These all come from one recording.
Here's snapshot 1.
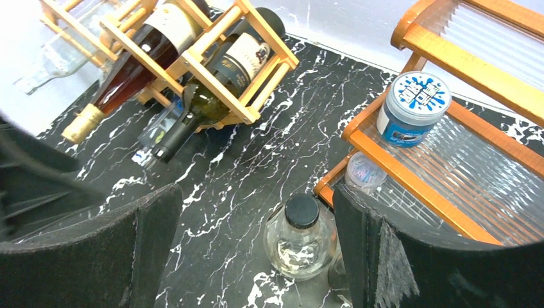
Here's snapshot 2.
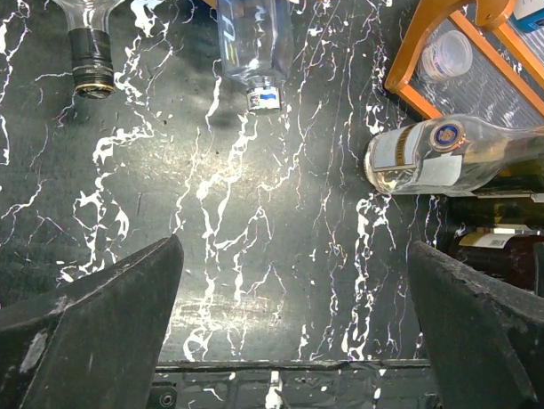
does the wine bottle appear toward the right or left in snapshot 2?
right
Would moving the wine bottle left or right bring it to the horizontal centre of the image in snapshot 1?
right
